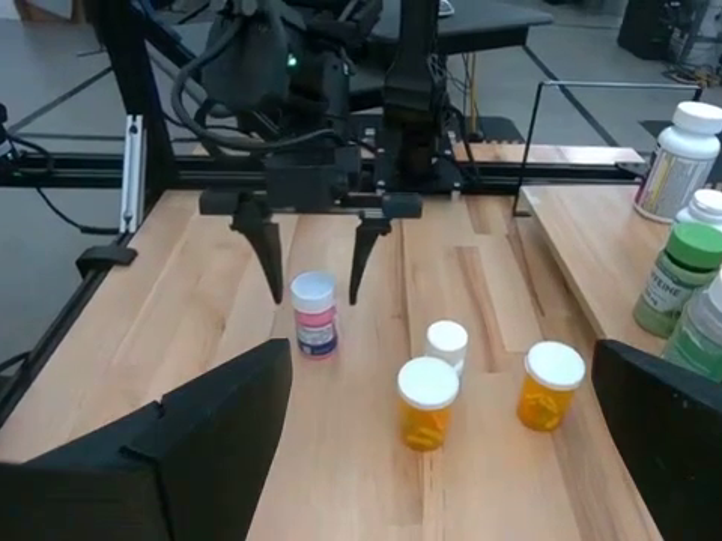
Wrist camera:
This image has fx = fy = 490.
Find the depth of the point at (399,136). Close to 68.3 centimeters.
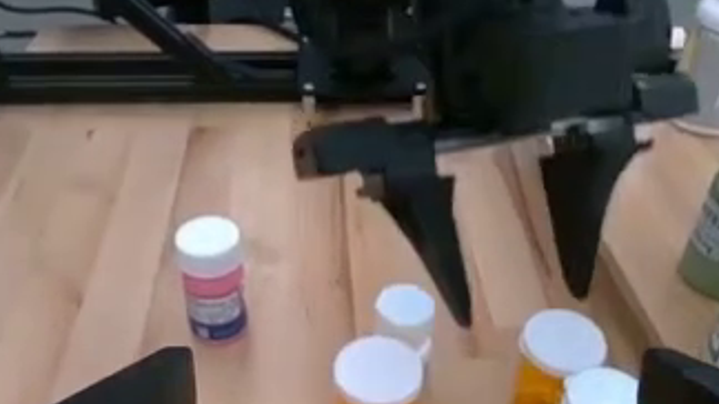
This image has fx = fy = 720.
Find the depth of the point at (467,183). Close to 61.5 centimeters.
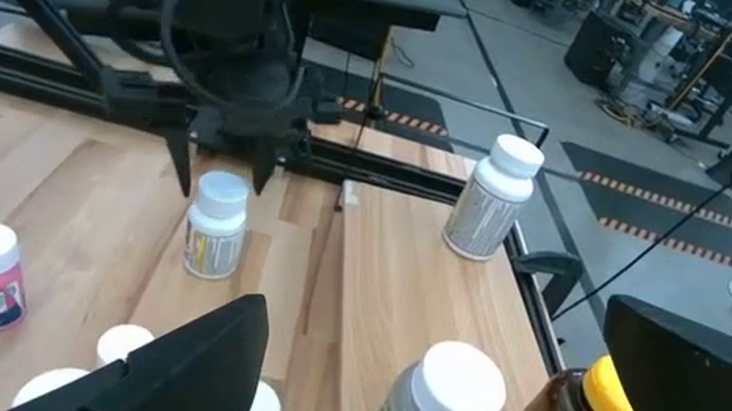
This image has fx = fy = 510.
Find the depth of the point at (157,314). Close to 44.1 centimeters.
